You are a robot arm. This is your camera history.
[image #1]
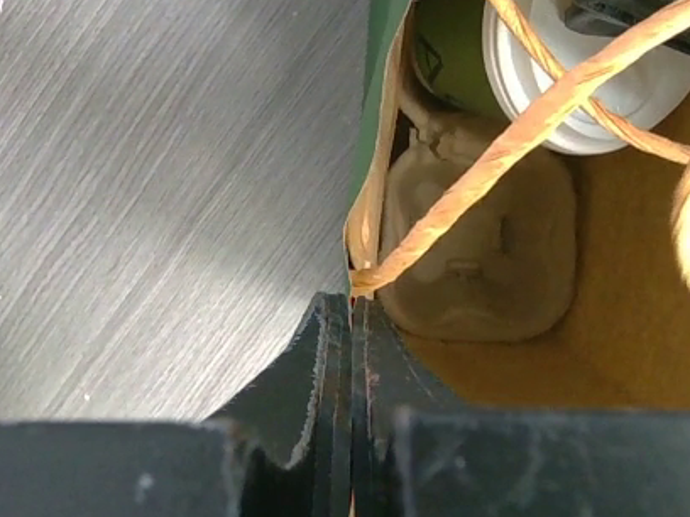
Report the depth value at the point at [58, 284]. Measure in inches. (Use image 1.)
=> ~14.3 inches.
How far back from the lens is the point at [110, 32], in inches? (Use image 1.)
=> ~13.3 inches.
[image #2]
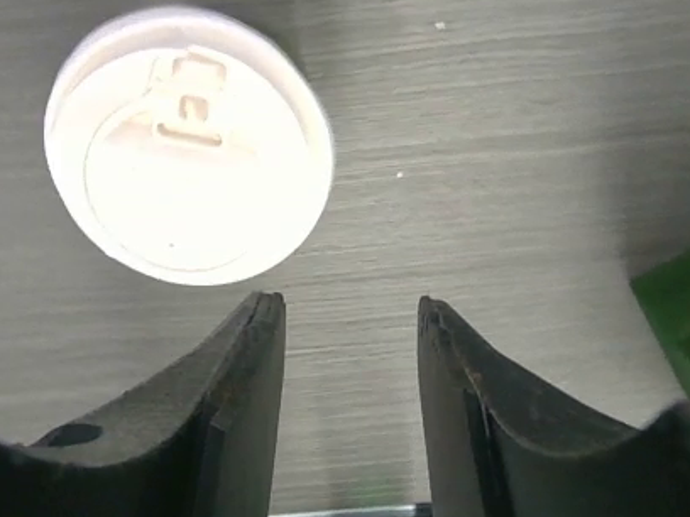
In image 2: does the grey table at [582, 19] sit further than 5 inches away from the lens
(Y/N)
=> Y.
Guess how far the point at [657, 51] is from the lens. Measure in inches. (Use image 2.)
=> ~11.7 inches.
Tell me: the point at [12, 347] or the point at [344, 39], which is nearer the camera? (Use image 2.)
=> The point at [344, 39].
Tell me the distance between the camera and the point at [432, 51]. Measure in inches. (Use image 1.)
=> ~12.1 inches.
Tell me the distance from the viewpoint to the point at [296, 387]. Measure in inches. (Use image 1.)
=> ~3.6 inches.
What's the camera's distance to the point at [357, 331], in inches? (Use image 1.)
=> ~4.6 inches.
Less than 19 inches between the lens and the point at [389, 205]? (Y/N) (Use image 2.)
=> Y.
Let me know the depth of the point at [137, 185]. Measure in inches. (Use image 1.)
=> ~14.0 inches.
